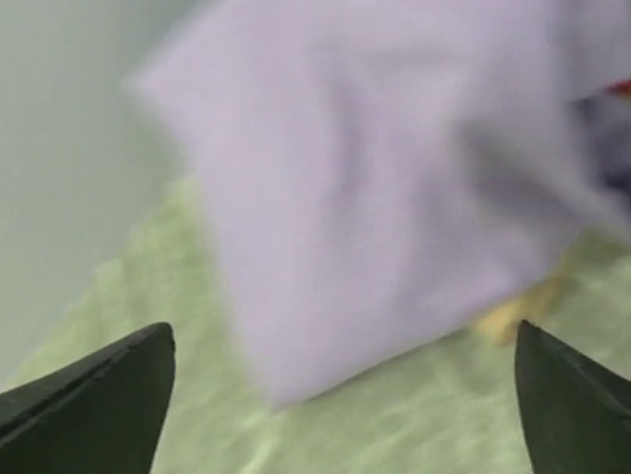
Prompt: Relative to the gripper, is the purple fabric at (455, 30) on the left? (yes/no)
Response: no

Prompt: How much does the wrist need to advance for the fingertips to be even with the purple fabric at (455, 30), in cm? Round it. Spell it out.
Response: ten centimetres

